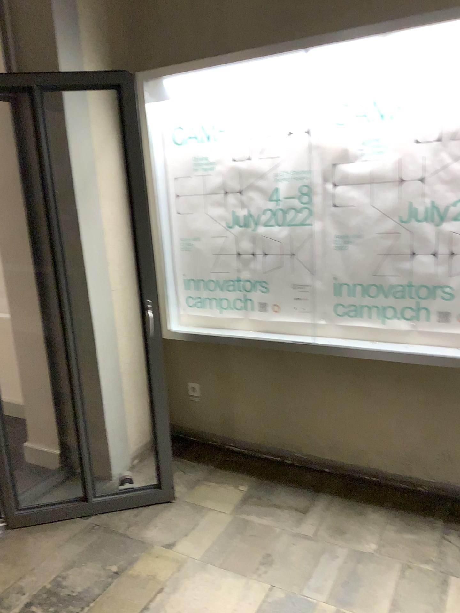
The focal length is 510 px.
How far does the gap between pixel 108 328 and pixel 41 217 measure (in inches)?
29.4

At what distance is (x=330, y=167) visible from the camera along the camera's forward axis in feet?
8.20

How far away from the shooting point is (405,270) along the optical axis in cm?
243

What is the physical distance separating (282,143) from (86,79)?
98cm

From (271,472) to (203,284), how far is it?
3.73 ft

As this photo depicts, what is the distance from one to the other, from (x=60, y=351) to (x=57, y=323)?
0.15 m

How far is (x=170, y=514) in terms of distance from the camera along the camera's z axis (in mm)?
2547

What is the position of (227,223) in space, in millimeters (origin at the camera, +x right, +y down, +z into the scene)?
(-8, -429, 2842)

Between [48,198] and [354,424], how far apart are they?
1.92 meters

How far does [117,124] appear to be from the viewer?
2.32 m

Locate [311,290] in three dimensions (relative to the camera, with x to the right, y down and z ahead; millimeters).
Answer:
(433, -53, 2682)

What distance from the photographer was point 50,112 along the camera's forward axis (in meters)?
2.26

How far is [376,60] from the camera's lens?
7.31 feet

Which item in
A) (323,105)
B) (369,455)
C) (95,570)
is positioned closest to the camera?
(95,570)

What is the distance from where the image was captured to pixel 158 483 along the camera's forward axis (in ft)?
8.67

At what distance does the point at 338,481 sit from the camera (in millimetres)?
2754

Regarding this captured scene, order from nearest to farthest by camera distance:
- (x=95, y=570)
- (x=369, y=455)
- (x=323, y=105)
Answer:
(x=95, y=570), (x=323, y=105), (x=369, y=455)

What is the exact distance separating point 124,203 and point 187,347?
3.73ft

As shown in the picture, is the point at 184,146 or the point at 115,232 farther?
the point at 184,146

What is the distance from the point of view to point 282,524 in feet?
8.00

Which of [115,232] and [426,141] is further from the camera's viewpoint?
[115,232]

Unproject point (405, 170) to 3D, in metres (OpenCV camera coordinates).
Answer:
(0.80, -0.59, 2.33)
